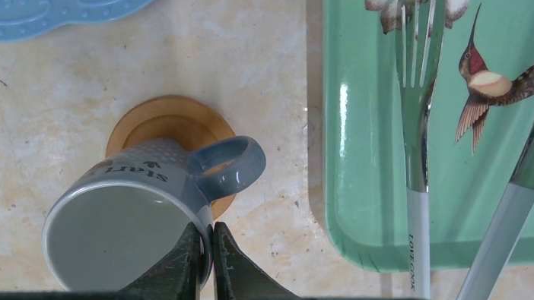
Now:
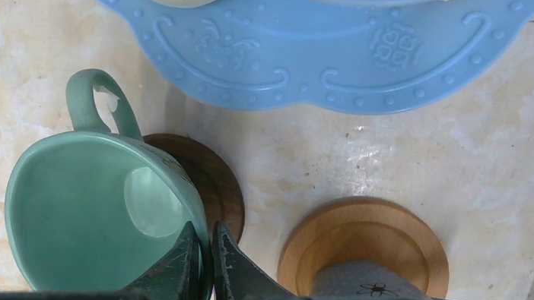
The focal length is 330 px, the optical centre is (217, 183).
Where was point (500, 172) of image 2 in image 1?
[253, 49]
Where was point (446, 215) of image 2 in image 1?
[225, 96]
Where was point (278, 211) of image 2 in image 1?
[94, 127]
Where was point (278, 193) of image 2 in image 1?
[88, 111]
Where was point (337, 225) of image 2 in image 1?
[139, 125]
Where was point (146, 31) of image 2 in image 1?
out of view
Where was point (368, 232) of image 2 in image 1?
[166, 125]
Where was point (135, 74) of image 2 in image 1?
out of view
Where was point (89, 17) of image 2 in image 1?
out of view
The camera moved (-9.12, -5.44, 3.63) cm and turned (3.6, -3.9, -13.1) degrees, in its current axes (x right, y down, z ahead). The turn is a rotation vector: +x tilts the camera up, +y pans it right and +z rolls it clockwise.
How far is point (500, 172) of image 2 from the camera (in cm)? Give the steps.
Match in image 1: (253, 49)
Lens distortion: small
With the camera's turn undone = (253, 49) rotated by (-3.6, 3.9, 13.1) degrees = (302, 85)
Shift in x = 302 - 500 = -198 px
Pixels from centre = 302 - 217 = 85 px
Depth = (focal length × move right - pixels from centre × move ahead) / shift = (330 × (-9.12) - 85 × 3.63) / (-198) = (-3009.6 - 308.55) / (-198) = -3318.15 / (-198) = 16.8 cm
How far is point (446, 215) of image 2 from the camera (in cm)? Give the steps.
Match in image 1: (225, 96)
Lens distortion: small
With the camera's turn undone = (225, 96) rotated by (-3.6, 3.9, 13.1) degrees = (264, 124)
Shift in x = 264 - 446 = -182 px
Pixels from centre = 264 - 217 = 47 px
Depth = (focal length × move right - pixels from centre × move ahead) / shift = (330 × (-9.12) - 47 × 3.63) / (-182) = (-3009.6 - 170.61) / (-182) = -3180.21 / (-182) = 17.5 cm
